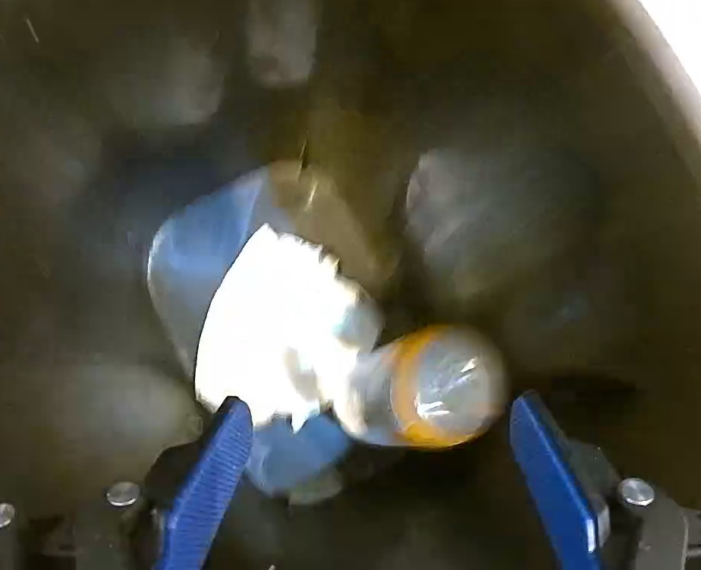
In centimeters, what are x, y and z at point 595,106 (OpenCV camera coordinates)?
(6.5, -4.8, 10.5)

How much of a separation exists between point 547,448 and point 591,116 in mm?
86

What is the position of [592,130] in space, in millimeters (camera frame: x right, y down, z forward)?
(66, -42, 110)

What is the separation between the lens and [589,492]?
0.230 ft

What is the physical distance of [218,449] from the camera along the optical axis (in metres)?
0.090

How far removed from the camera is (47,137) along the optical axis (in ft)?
0.473

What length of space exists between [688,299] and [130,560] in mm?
135

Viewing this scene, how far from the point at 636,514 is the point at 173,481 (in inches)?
3.19

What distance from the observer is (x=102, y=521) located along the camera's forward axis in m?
0.063

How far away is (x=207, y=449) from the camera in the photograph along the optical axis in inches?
3.44

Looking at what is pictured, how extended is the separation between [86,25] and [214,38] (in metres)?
0.053

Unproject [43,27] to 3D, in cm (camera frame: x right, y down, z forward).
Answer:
(-10.0, -8.1, 10.8)

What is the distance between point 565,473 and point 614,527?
17mm

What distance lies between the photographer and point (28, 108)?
0.417 ft

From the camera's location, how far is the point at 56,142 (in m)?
0.150

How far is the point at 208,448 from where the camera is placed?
87 mm

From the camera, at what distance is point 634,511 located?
0.197ft
